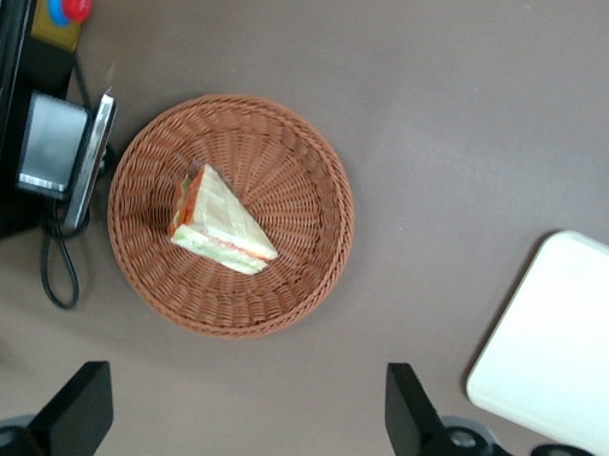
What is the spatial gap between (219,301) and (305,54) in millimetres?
330

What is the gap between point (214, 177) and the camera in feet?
1.800

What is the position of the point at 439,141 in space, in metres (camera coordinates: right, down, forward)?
(0.170, -0.109, 0.592)

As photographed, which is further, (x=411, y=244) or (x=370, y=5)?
(x=411, y=244)

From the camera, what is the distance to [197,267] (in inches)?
23.72

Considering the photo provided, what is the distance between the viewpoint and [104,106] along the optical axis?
0.498 metres

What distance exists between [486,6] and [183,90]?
0.383 metres

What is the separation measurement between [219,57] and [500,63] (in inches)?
13.58

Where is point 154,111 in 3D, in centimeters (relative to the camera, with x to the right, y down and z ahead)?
(-18.9, -14.7, 57.6)

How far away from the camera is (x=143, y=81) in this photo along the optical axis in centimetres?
56.9

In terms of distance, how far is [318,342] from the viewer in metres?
0.640

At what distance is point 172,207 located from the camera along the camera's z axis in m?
0.582

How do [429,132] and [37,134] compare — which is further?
[429,132]

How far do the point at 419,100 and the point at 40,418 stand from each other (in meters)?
0.553

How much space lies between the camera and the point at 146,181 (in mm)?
568

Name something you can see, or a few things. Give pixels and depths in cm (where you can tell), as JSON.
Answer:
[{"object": "cream tray", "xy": [586, 344], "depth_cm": 64.4}, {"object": "red button", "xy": [77, 0], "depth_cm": 48.3}, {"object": "sandwich", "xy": [218, 225], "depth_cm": 49.6}, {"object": "looped cable", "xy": [55, 273]}, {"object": "round reddish-brown wicker basket", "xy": [296, 165], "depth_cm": 57.7}]

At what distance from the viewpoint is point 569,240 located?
61.4 centimetres
